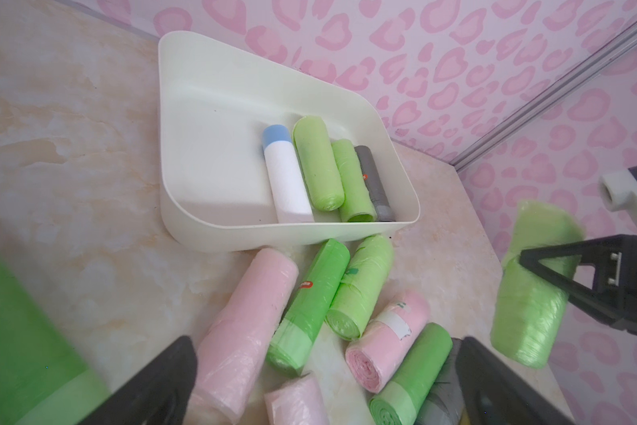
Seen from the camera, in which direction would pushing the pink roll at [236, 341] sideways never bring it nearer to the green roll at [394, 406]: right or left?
Left.
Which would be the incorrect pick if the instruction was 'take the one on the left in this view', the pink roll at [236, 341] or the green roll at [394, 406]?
The green roll.
